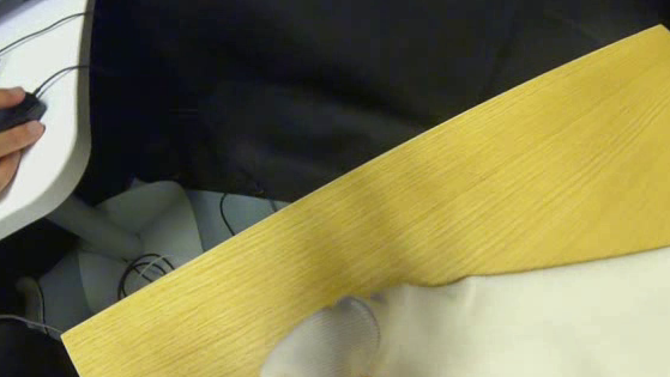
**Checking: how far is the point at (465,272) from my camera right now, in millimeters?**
188mm or so.

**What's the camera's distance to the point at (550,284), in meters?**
I'd say 0.180m.

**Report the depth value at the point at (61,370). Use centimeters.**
It's 36.5cm away.

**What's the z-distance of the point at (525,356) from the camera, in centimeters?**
Approximately 16.6cm.

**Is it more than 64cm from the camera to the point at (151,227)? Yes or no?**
Yes

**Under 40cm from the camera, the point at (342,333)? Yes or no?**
Yes

